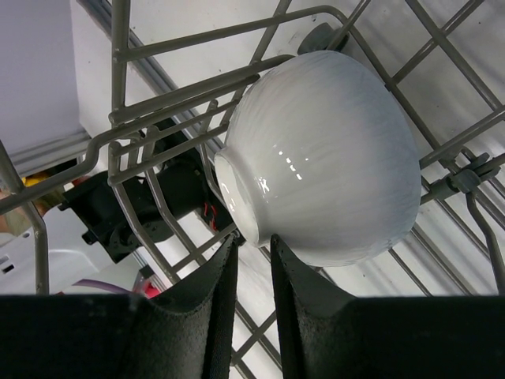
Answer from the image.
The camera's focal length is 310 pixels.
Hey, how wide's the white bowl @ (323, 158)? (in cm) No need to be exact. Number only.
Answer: 9
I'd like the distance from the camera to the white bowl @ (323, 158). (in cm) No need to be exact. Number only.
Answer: 12
